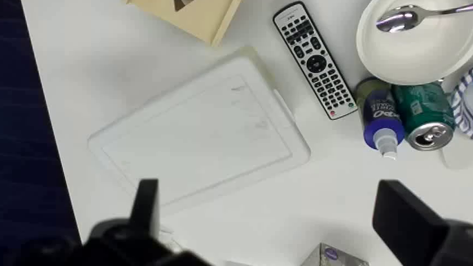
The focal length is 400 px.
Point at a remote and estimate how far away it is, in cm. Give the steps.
Pixel: (293, 22)
Edge pixels: (285, 7), (345, 115)
Size in pixels = √((345 - 285)² + (115 - 7)²) = 124 px
True size ≈ 20.1 cm
Distance = focal length · true size / size in pixels = 400 · 20.1 / 124 = 64.8 cm
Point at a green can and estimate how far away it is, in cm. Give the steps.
Pixel: (422, 101)
Edge pixels: (417, 85), (436, 149)
Size in pixels = √((436 - 417)² + (149 - 85)²) = 67 px
True size ≈ 9.4 cm
Distance = focal length · true size / size in pixels = 400 · 9.4 / 67 = 56.1 cm
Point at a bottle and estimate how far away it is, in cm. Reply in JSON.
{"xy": [383, 127], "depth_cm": 52.7}
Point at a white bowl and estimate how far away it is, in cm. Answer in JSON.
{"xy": [415, 56], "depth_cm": 58.4}
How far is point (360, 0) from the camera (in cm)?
58.1
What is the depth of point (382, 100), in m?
0.57
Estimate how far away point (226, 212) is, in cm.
86.7
